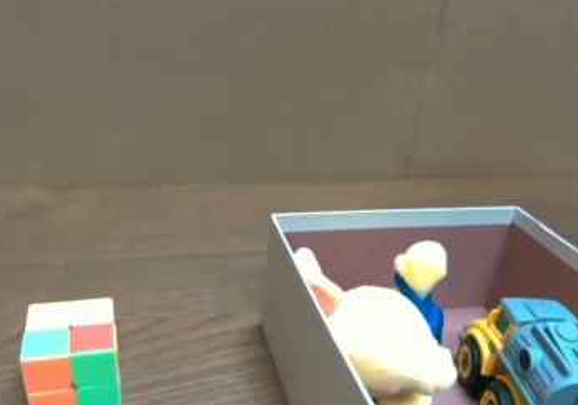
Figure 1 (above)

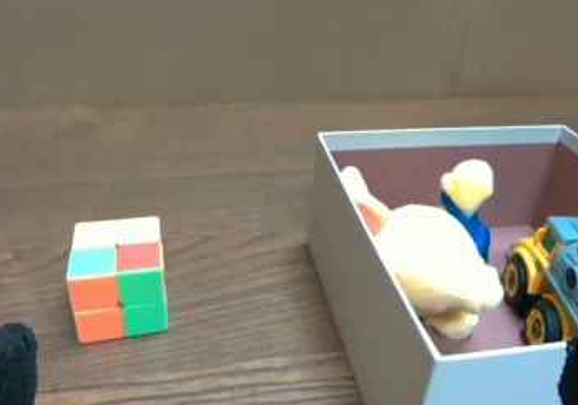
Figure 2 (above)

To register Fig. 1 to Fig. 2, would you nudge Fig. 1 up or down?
up
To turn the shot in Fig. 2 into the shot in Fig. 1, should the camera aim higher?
yes
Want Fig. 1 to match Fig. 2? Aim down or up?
down
